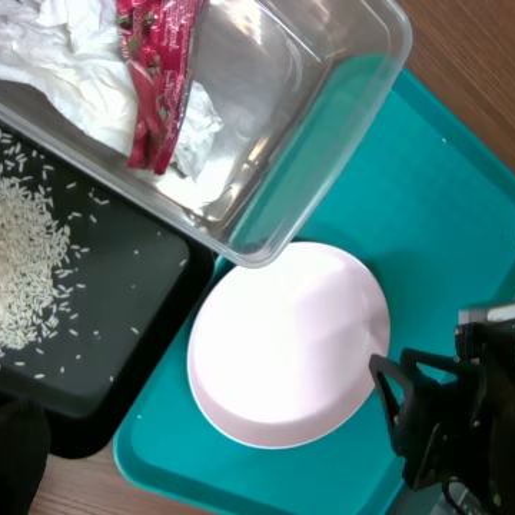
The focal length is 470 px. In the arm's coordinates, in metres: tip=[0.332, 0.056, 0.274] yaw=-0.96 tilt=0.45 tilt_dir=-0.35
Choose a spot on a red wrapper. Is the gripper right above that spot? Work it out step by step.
Red wrapper: pixel (158, 22)
Where the gripper would land: (135, 231)
Gap right in the image ≈ 0.014 m
Gap up in the image ≈ 0.137 m
Image right, in the arm's axes = (cos(yaw), sin(yaw)) = (cos(-0.96), sin(-0.96)) = (0.574, -0.819)
Image up, in the arm's axes = (-sin(yaw), cos(yaw)) = (0.819, 0.574)
Move = gap right × image right + gap up × image up = 0.014 × (0.574, -0.819) + 0.137 × (0.819, 0.574) = (0.120, 0.067) m
Goal = tip + move = (0.332, 0.056) + (0.120, 0.067) = (0.452, 0.123) m
Length of the move = √(0.120² + 0.067²) = 0.137 m
Lined up (within 0.02 m)? 0.137 ≥ 0.02, so no
